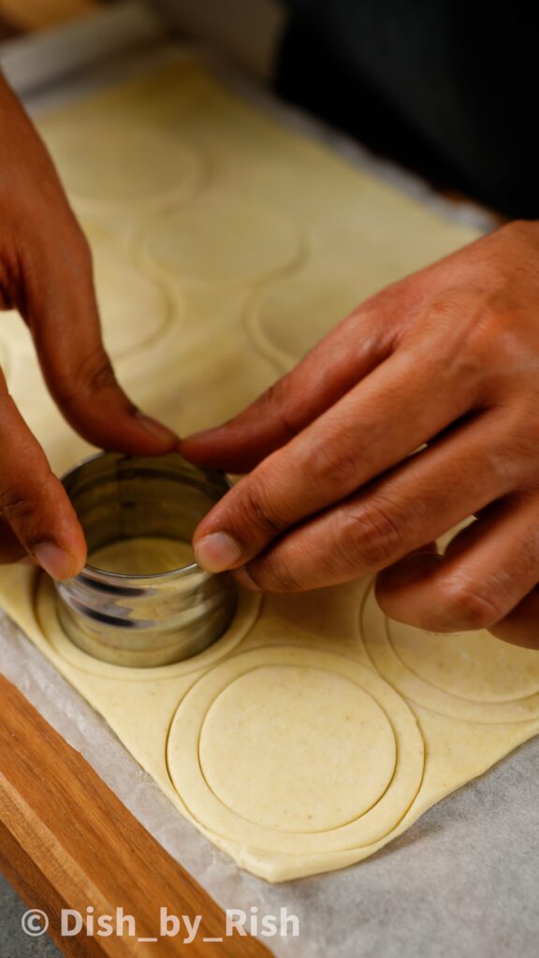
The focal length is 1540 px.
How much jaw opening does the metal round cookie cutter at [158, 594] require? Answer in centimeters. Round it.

5

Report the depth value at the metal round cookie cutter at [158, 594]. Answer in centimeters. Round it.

45

